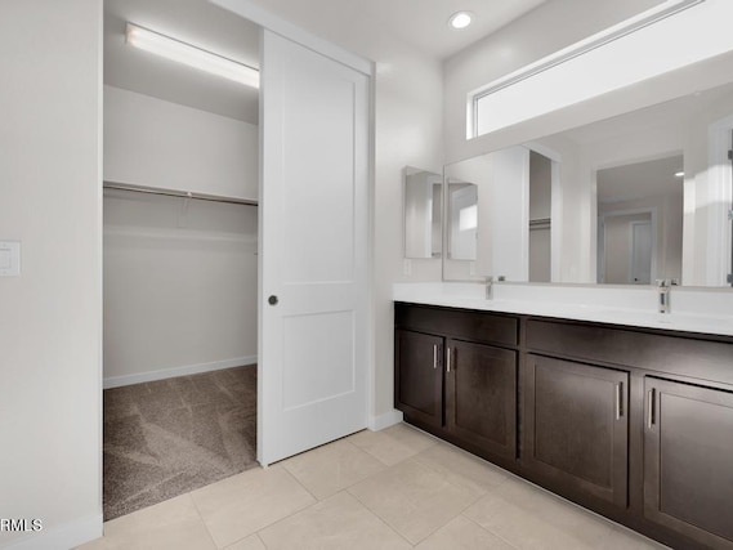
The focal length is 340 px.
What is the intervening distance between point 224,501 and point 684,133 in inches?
115

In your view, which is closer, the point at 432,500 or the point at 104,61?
the point at 432,500

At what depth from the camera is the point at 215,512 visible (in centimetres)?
157

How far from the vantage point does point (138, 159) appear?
10.0ft

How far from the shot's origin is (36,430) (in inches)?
49.8

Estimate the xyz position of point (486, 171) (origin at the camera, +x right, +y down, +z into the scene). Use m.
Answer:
(0.87, -0.75, 2.53)

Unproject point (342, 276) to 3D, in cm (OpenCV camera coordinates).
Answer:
(-17, 1, 228)

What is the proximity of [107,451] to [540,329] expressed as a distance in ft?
8.47

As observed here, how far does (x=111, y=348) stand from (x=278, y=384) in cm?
213

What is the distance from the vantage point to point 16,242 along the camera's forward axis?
1.23 meters

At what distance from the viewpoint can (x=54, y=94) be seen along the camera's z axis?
1292 millimetres

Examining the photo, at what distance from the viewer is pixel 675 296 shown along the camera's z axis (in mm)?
1775

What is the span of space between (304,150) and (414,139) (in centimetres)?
94

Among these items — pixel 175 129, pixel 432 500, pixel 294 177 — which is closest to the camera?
pixel 432 500

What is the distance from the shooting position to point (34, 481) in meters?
1.26

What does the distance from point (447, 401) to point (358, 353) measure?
2.14ft

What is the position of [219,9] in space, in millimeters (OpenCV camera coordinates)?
(-788, -1422, 1810)

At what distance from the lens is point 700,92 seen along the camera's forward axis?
1.69 m

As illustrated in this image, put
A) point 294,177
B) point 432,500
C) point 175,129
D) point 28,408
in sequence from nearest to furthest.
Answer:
point 28,408 < point 432,500 < point 294,177 < point 175,129

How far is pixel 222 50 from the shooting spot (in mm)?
2472

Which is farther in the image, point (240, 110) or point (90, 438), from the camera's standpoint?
point (240, 110)

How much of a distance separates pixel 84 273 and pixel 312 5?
6.22 feet

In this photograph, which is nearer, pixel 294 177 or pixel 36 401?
pixel 36 401
